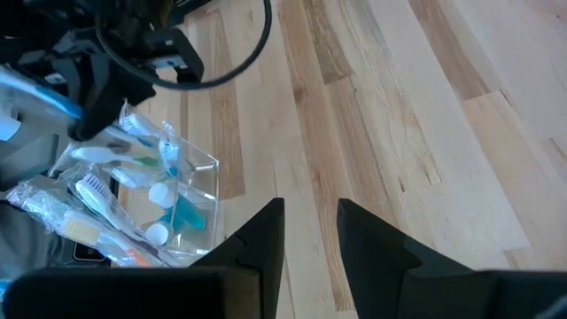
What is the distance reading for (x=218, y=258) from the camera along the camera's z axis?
6.2cm

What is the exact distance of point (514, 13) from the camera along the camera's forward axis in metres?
0.310

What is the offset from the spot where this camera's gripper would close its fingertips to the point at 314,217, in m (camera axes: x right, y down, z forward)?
(0.023, 0.045, 0.211)

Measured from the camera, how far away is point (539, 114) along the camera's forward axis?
267mm

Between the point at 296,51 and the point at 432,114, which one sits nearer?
the point at 432,114

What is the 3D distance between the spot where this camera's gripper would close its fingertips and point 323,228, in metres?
0.212

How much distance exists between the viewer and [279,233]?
8.2cm

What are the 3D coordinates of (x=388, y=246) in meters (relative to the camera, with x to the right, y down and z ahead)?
(0.025, 0.020, 0.068)

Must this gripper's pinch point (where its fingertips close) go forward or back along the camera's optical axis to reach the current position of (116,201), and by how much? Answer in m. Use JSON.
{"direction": "forward", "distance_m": 0.131}

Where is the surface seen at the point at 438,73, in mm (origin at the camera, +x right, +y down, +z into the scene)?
(173, -98, 321)

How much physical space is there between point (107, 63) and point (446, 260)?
11.54 inches

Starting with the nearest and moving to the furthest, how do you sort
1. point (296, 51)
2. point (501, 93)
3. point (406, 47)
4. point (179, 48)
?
point (179, 48) → point (501, 93) → point (406, 47) → point (296, 51)

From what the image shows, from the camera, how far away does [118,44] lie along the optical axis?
26.2 cm

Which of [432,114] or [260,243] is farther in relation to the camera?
[432,114]

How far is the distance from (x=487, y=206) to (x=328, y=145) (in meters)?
0.168

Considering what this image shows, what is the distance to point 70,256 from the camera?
14.94 inches

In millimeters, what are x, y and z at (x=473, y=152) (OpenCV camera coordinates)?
(185, -7, 278)

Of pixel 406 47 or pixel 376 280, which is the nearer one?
pixel 376 280

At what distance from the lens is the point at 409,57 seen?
1.121 ft

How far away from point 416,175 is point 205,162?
0.273 metres

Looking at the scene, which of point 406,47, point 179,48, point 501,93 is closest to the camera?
point 179,48

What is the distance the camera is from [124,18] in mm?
270

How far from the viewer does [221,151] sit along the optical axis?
406mm

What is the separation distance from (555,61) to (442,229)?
199mm

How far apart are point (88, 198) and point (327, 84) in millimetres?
289

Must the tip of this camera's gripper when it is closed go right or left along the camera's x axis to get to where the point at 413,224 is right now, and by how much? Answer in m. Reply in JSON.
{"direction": "right", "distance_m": 0.115}
